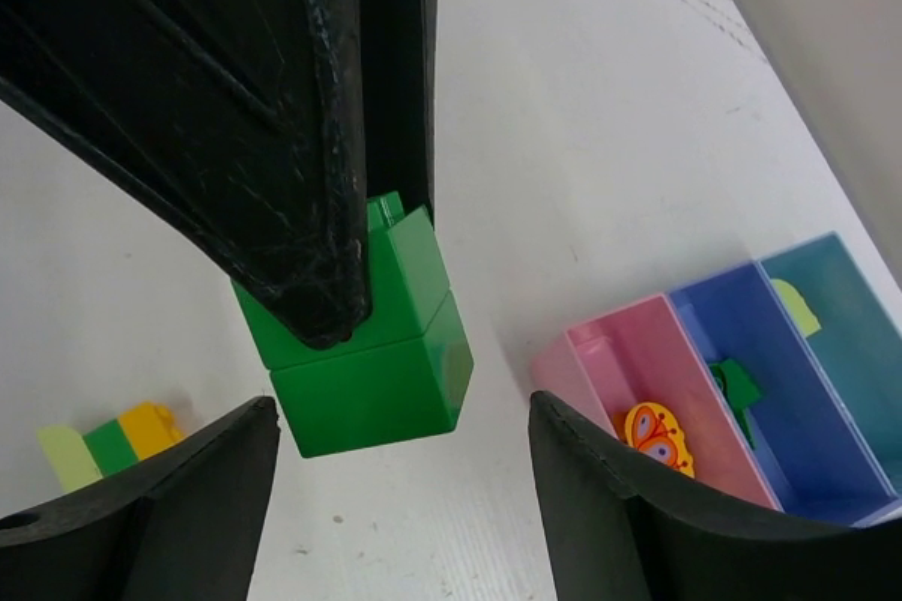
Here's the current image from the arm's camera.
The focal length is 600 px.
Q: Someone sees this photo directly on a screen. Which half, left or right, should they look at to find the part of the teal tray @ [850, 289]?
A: right
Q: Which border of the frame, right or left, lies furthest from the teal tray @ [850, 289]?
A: left
